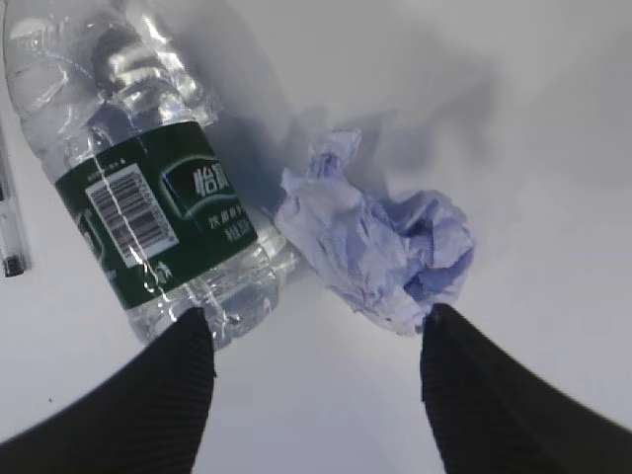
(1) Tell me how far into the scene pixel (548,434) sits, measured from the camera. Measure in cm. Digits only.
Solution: 6.7
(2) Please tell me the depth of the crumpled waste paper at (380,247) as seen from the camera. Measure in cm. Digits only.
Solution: 16.2
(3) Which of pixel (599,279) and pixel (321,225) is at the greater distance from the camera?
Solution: pixel (599,279)
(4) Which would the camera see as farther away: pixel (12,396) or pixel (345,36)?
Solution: pixel (12,396)
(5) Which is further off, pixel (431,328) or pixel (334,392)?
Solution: pixel (334,392)
